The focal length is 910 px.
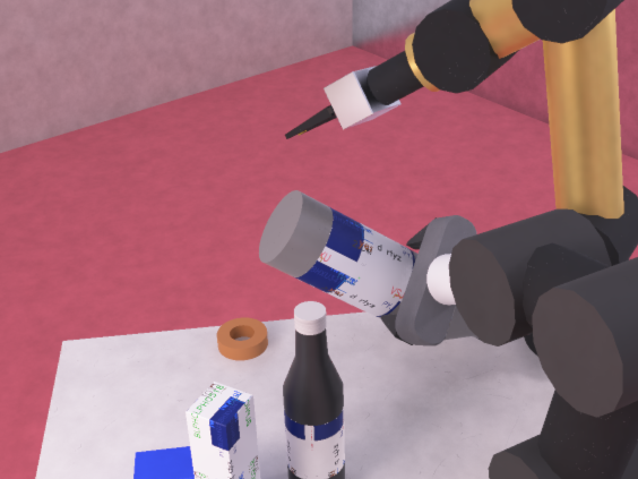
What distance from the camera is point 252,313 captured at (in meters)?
2.592

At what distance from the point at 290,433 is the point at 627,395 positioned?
365mm

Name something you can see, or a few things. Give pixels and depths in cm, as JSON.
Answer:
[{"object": "bottle", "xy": [342, 257], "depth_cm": 98.3}]

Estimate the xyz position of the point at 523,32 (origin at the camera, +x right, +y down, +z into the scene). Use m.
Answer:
(0.226, -0.229, 0.993)

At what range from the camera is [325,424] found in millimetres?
886

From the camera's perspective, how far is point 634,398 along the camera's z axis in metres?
0.662

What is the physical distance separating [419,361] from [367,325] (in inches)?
3.89

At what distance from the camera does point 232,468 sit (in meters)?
0.820

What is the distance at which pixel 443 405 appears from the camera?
1.068 meters

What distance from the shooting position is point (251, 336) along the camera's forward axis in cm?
118.6

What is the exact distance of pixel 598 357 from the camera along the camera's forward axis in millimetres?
658

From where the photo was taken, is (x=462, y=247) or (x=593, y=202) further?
(x=593, y=202)

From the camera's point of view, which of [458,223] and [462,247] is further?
[458,223]

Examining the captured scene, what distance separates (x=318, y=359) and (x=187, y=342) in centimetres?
36.7

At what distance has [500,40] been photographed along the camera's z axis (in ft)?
3.343

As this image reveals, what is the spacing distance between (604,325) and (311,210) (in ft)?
1.329

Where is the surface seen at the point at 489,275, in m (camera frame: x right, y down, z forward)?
(0.151, 0.032, 0.801)
